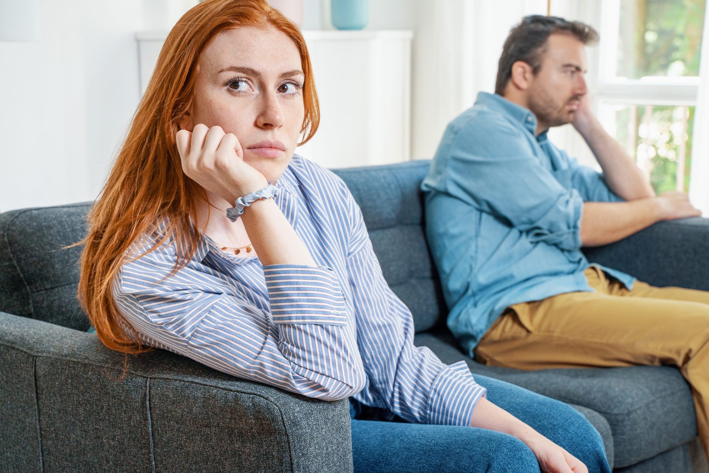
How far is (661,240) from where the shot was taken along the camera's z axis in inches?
79.3

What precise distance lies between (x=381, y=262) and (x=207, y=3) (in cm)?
96

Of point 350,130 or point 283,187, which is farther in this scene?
point 350,130

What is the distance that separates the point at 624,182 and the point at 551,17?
0.57 metres

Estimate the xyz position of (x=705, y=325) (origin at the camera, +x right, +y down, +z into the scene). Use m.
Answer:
(0.83, 0.21, 1.61)

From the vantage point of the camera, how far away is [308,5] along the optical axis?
3.46 metres

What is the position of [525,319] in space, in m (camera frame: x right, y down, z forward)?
(0.45, 0.22, 1.79)

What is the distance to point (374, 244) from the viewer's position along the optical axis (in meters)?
1.80

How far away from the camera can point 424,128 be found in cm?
352

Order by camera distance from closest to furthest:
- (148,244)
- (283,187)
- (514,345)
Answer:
1. (148,244)
2. (283,187)
3. (514,345)

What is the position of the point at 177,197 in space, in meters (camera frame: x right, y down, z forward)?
(-0.25, -0.06, 0.98)

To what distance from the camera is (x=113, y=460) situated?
942 mm

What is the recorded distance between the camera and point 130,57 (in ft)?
9.00

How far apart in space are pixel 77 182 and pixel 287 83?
190 cm

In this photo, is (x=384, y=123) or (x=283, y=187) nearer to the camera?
(x=283, y=187)

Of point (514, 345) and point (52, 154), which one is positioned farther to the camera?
point (52, 154)

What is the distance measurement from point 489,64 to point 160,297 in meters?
2.66

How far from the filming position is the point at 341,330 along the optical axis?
3.04 feet

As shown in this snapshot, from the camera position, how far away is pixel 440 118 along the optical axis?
340cm

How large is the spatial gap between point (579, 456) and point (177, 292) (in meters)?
0.68

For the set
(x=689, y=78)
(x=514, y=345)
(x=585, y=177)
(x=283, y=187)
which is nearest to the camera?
(x=283, y=187)

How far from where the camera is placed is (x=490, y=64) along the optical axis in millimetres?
3221

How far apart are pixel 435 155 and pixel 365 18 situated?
5.12 ft
